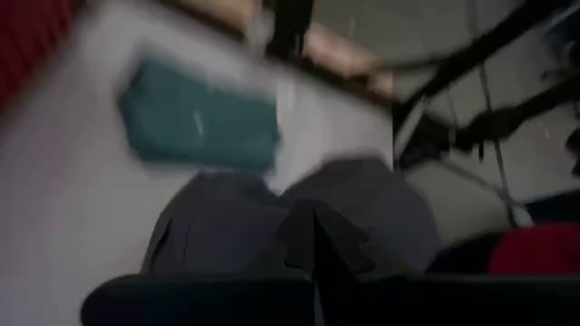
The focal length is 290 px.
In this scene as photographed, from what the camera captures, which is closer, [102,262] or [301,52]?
[102,262]

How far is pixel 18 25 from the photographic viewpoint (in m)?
0.366

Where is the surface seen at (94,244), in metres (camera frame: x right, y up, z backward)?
(-0.289, -0.115, -0.425)

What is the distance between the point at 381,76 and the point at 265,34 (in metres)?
0.365

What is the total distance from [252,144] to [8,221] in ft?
1.229

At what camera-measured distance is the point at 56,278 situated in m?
0.392

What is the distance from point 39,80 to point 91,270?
0.316 meters

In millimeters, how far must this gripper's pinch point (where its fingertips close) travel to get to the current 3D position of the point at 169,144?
452

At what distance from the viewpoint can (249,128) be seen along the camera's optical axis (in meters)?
0.585

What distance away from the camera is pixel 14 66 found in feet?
1.284

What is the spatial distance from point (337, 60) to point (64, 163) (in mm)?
666

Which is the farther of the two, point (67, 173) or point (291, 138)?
point (291, 138)

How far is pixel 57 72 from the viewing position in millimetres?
498

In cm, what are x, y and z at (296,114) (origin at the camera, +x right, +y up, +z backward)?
(1.0, 11.9, -68.4)

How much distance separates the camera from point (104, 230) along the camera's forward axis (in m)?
0.436

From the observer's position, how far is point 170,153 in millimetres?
504

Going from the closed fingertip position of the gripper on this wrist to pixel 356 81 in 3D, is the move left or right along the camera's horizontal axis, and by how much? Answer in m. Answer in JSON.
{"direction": "right", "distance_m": 0.165}

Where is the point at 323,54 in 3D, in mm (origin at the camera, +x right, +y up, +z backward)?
(86, 302, -797)

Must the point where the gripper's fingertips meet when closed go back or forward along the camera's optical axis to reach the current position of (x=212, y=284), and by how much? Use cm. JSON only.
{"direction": "back", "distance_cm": 7.5}

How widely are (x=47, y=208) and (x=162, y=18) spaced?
0.449 meters

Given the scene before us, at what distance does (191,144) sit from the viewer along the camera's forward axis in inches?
20.43

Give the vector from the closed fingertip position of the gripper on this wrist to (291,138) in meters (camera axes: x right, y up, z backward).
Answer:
(-0.013, 0.080, -0.540)

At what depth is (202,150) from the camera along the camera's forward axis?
524 mm

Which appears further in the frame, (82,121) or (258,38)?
(258,38)

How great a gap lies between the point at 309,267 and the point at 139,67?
1.867ft
